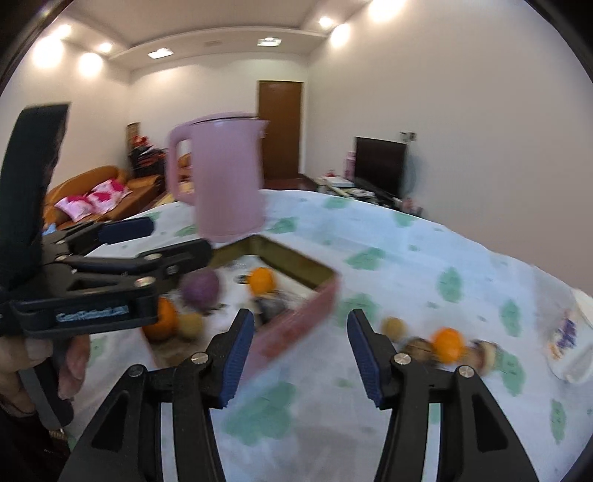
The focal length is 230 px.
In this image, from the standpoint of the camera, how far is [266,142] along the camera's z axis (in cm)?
393.0

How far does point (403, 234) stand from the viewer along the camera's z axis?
0.36 m

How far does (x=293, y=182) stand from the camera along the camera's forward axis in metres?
4.05

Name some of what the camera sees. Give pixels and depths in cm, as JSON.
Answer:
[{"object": "tray wall", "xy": [297, 323], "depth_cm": 19.9}]

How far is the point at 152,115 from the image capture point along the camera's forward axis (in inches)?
118.34

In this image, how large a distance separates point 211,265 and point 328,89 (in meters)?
3.50

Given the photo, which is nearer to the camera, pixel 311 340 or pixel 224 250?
pixel 311 340

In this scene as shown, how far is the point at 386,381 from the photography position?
2.54 inches

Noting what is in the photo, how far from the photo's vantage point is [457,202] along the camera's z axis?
3.884 feet

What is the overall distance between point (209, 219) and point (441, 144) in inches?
61.99

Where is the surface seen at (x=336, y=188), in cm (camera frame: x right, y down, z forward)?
(35.9, -65.2, 214.7)

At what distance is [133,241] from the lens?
375mm

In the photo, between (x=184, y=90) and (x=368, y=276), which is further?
(x=184, y=90)

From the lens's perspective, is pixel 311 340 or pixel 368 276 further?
pixel 368 276

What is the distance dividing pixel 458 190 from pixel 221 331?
5.027ft

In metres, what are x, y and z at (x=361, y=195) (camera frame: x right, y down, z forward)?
(0.536, -0.526, 1.889)

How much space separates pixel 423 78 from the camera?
1.14 m

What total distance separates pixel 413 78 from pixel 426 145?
2.022ft
